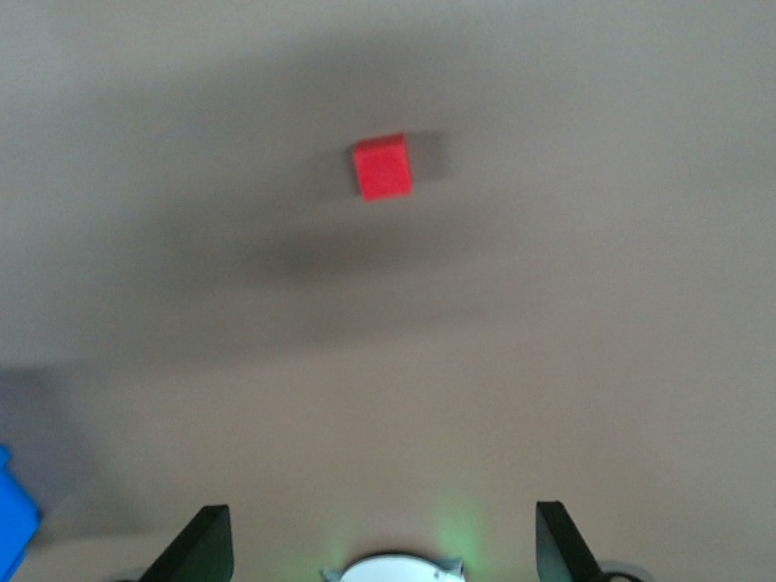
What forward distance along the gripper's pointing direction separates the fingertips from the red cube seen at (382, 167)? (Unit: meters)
0.213 m

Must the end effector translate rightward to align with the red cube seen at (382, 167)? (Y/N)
N

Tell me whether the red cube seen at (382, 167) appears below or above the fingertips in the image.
above

